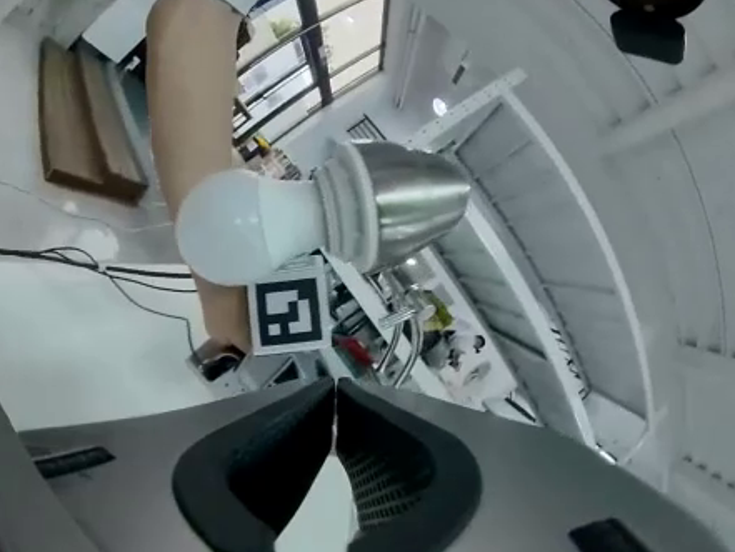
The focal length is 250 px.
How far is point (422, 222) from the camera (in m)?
0.097
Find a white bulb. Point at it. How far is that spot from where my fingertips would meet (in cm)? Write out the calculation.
Where the fingertips would meet: at (321, 370), depth ≈ 10.7 cm
White bulb: at (244, 224), depth ≈ 8.7 cm
Forward = object depth - fingertip depth = 8.7 - 10.7 = -2.0 cm
Right of the fingertips ≈ -2.7 cm
Down from the fingertips ≈ -6.3 cm
Distance = √(forward² + right² + down²) = √((-2.0)² + (-2.7)² + (-6.3)²) = 7.1 cm
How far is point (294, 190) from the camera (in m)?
0.097
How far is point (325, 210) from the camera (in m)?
0.096
